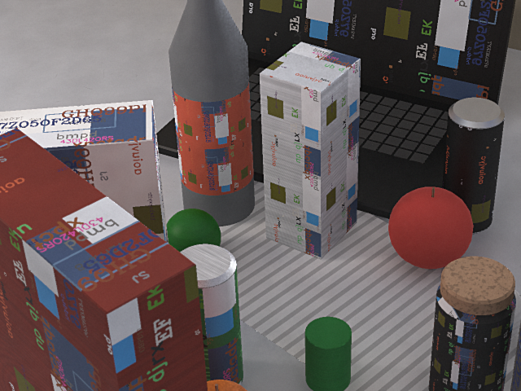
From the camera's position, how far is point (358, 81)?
98.9 centimetres

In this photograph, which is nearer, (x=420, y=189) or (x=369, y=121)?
(x=420, y=189)

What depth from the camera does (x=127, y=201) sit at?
89.6cm

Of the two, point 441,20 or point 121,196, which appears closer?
point 121,196

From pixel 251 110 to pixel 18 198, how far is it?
0.61 metres

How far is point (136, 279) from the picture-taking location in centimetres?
60.0

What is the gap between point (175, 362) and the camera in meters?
0.64

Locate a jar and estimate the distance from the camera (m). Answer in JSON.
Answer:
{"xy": [472, 326], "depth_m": 0.807}

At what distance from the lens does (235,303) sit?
85.2cm

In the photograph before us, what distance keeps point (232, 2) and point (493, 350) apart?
32.71 inches

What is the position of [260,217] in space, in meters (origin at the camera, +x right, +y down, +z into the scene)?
(0.000, 0.023, 1.104)

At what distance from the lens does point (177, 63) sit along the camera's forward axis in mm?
995

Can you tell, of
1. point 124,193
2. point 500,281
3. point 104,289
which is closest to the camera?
point 104,289

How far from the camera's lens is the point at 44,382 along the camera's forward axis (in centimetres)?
72.2

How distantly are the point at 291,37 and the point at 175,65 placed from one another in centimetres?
34.8

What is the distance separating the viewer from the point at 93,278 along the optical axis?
1.975ft

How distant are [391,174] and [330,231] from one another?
134 mm

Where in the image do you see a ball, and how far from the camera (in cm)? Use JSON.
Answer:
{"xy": [192, 229], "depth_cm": 100.8}

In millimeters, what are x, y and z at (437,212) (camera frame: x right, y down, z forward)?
(165, 16, 985)
